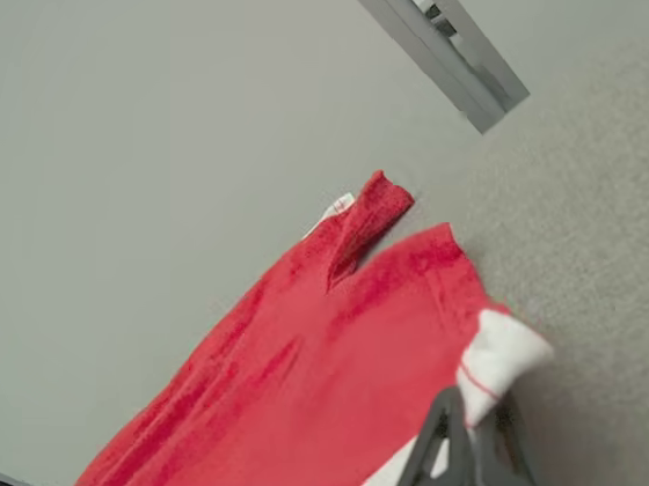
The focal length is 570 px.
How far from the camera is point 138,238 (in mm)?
582

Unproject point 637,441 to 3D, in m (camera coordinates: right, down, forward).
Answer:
(0.060, 0.039, 0.098)

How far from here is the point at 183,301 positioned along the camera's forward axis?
2.021 feet

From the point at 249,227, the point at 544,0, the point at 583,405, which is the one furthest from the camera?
the point at 249,227

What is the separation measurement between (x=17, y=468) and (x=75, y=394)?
0.179m

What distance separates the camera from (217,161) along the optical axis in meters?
0.528

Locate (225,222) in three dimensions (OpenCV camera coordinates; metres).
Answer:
(-0.087, -0.017, 0.558)

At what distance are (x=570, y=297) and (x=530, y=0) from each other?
33.6 cm

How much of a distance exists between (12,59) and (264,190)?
206 millimetres

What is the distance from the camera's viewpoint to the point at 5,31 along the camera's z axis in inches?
19.59

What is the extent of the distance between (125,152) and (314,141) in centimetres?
15.9

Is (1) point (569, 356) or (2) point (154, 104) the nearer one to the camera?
(1) point (569, 356)

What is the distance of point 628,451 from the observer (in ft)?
0.324

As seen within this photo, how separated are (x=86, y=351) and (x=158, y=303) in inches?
4.48

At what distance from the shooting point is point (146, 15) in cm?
47.6

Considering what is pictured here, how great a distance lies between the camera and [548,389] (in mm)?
129

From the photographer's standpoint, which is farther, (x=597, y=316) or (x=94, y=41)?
(x=94, y=41)

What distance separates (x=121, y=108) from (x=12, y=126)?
0.305 ft

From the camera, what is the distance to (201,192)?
1.793 ft

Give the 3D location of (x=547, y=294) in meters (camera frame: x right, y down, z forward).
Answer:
(0.062, 0.014, 0.152)

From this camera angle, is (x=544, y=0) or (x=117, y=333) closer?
(x=544, y=0)

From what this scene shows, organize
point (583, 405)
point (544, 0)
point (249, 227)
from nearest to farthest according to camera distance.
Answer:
1. point (583, 405)
2. point (544, 0)
3. point (249, 227)

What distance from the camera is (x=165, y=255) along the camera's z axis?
23.16 inches
